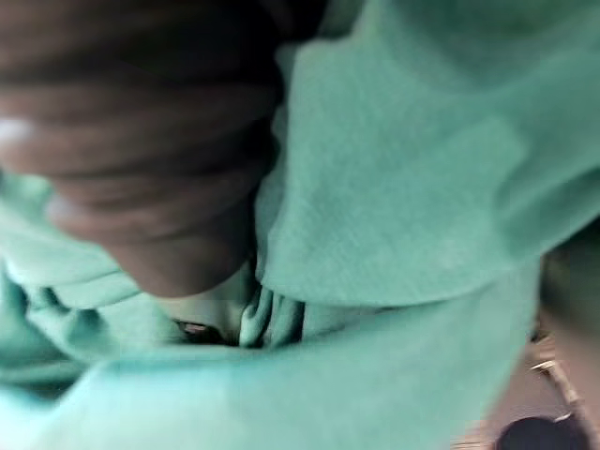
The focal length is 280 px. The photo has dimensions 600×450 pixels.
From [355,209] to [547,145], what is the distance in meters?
0.046

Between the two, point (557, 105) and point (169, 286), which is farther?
point (169, 286)

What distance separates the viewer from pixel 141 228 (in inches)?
2.78

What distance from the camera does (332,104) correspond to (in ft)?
0.204

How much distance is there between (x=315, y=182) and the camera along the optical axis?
70 millimetres

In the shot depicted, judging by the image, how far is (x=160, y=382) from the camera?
83 millimetres

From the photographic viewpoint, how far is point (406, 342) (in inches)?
3.12

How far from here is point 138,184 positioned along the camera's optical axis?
64mm

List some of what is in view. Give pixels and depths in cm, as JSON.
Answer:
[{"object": "dark cover", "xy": [142, 140], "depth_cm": 5.8}]

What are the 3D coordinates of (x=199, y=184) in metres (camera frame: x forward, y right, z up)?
(0.068, -0.022, 0.012)

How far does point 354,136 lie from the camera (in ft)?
0.212

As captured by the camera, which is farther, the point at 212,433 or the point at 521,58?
the point at 212,433

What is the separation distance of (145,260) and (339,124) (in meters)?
0.063

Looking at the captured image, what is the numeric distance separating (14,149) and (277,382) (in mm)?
82

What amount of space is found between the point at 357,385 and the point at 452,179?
0.061 meters

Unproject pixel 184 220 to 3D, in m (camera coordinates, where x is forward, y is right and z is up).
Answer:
(0.071, -0.027, 0.004)

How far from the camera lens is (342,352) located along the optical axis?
3.10 inches
